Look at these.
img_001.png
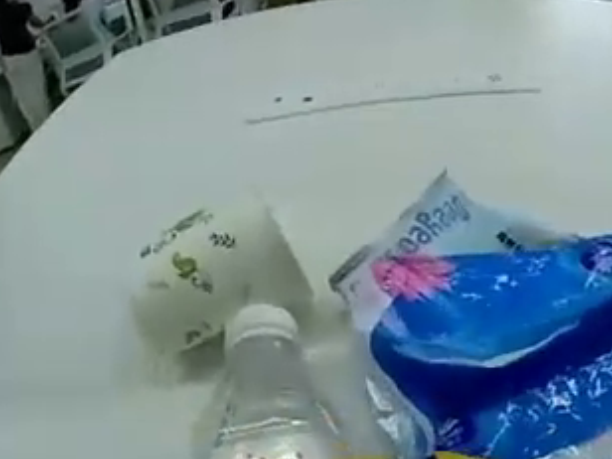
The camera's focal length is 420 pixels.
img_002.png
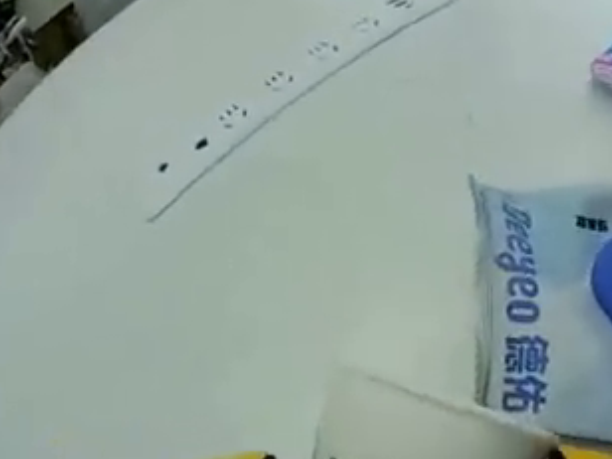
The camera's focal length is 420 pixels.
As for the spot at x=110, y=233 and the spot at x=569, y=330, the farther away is the spot at x=110, y=233.
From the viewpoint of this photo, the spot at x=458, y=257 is 0.18 m away.
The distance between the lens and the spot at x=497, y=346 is 0.13 m.
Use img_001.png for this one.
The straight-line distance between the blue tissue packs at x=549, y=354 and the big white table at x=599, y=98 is 0.36 m.
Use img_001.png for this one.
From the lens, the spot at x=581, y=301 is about 0.12 m away.
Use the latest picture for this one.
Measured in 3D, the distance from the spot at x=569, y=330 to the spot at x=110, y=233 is 0.29 m.
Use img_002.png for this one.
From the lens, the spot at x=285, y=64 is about 0.32 m away.
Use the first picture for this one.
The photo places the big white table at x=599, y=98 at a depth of 0.34 m.
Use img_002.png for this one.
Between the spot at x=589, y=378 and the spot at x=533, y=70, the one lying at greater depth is the spot at x=533, y=70.
